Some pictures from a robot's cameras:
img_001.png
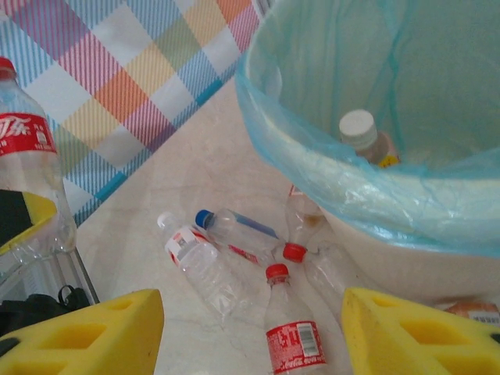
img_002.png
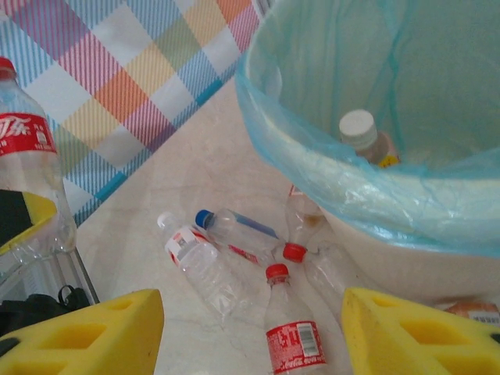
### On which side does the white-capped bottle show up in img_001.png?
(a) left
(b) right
(b) right

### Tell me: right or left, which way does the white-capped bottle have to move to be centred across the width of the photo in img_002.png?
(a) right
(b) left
(b) left

